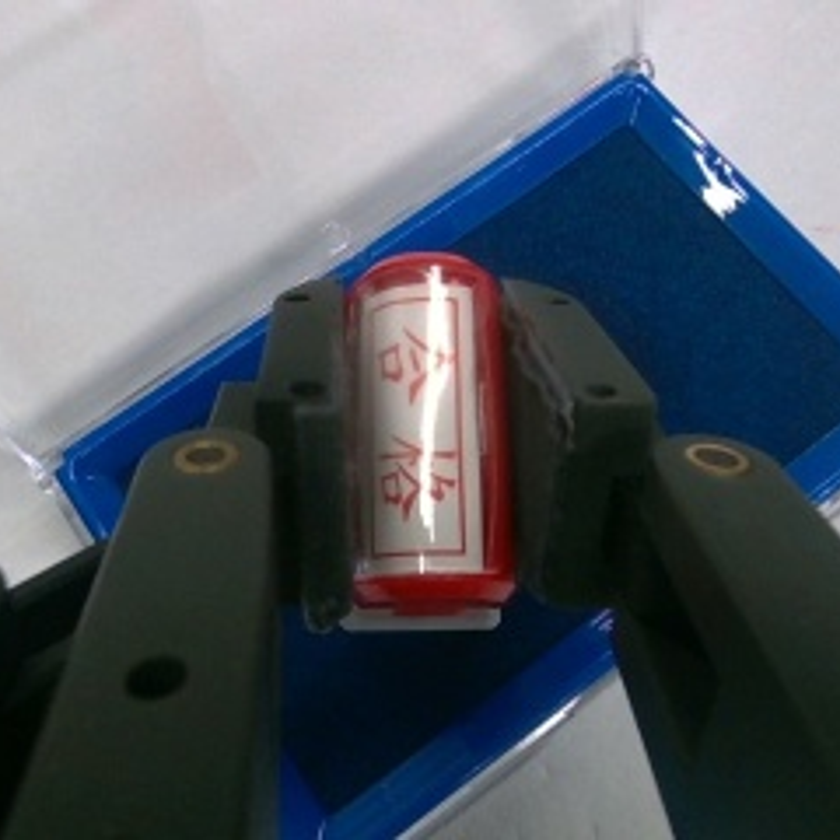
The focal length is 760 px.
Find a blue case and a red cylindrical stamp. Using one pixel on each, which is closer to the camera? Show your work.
Blue case: at (610, 211), depth ≈ 14.0 cm
Red cylindrical stamp: at (432, 470), depth ≈ 10.0 cm
Depths: 10.0 < 14.0
Answer: red cylindrical stamp
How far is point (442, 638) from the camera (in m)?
0.122
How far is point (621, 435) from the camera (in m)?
0.082
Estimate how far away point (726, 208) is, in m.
0.138
